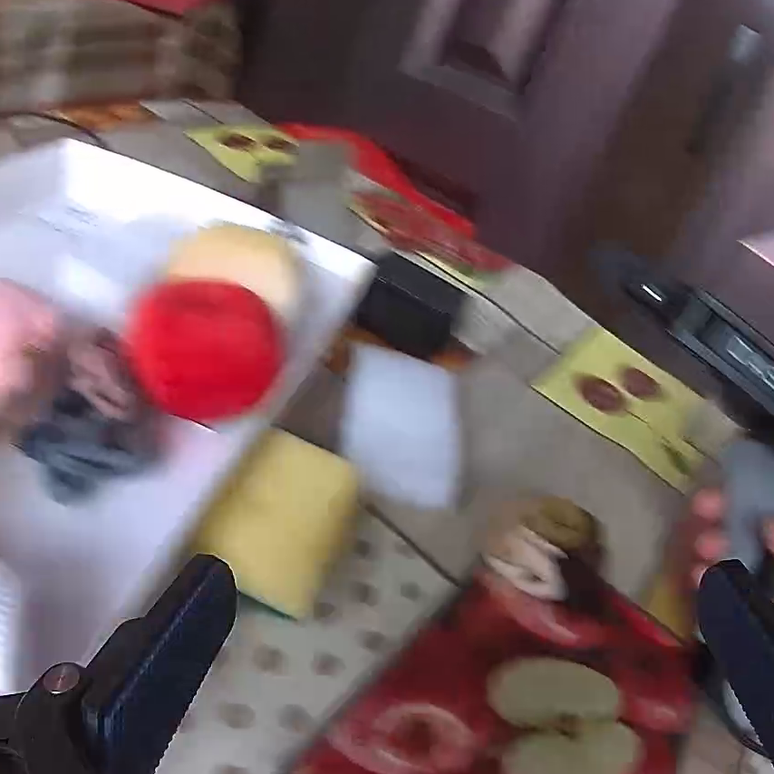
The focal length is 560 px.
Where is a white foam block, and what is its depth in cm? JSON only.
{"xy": [401, 423], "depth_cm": 24.6}
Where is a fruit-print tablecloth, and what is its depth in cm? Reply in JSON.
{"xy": [537, 763], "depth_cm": 17.1}
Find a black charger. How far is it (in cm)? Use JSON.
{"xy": [406, 305], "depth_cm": 31.3}
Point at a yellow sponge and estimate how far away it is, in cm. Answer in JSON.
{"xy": [284, 518], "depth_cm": 17.7}
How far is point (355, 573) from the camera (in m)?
0.206
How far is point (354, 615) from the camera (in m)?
0.193
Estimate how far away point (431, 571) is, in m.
0.222
